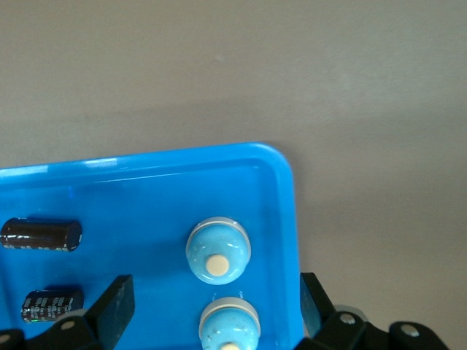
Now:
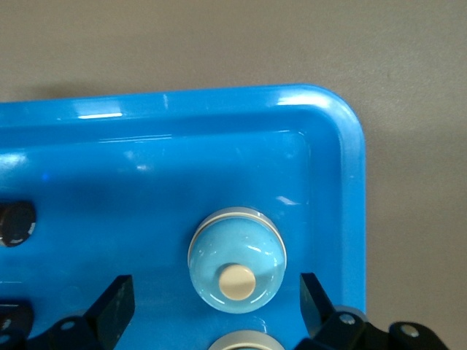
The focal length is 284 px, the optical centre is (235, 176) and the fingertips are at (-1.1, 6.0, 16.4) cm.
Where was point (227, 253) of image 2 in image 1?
[211, 247]
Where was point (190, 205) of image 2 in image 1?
[186, 216]
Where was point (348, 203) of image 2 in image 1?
[283, 213]
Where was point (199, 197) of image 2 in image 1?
[191, 211]
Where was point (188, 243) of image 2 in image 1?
[186, 241]
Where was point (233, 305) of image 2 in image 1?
[216, 279]
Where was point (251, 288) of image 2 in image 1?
[227, 268]
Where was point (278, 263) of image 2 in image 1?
[244, 252]
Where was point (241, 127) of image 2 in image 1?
[216, 167]
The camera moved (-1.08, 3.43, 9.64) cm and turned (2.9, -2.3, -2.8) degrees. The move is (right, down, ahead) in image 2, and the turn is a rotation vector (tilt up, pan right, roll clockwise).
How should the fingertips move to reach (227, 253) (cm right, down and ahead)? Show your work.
In image 1: (211, 247)
Lens distortion: small
With the camera's turn undone = (211, 247) rotated by (-2.9, 2.3, 2.8) degrees = (218, 261)
Parallax in x = 218 − 227 = -9 px, too small to triangulate
Depth by eye ≈ 15.9 cm
Right of the camera = (x − centre x) × depth ÷ focal length = (227 − 235) × 15.9 ÷ 284 = -0.4 cm
Down from the camera = (y − centre y) × depth ÷ focal length = (253 − 176) × 15.9 ÷ 284 = 4.3 cm
Offset = (right, down, depth) − fingertips = (-0.4, 4.3, 15.9) − (-1.1, 6.0, 16.4) = (0.7, -1.7, -0.5) cm
If I closed now, would that point be between the fingertips? maybe
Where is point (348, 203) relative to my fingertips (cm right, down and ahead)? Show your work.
In image 1: (283, 213)
Lens distortion: small
With the camera's turn undone = (283, 213) rotated by (-2.9, 2.3, 2.8) degrees = (293, 231)
Parallax in x = 293 − 348 = -55 px
Pixels from centre = 293 − 235 = 58 px
Depth = (focal length × move right − pixels from centre × move ahead) ÷ parallax = (284 × (-1.08) − 58 × 9.64) ÷ (-55) = (-306.72 − 559.12) ÷ (-55) = -865.84 ÷ (-55) = 15.7 cm
Right of the camera = (x − centre x) × depth ÷ focal length = (348 − 235) × 15.7 ÷ 284 = 6.2 cm
Down from the camera = (y − centre y) × depth ÷ focal length = (203 − 176) × 15.7 ÷ 284 = 1.5 cm
Offset = (right, down, depth) − fingertips = (6.2, 1.5, 15.7) − (-1.1, 6.0, 16.4) = (7.3, -4.5, -0.7) cm
If I closed now, would that point be between the fingertips? no
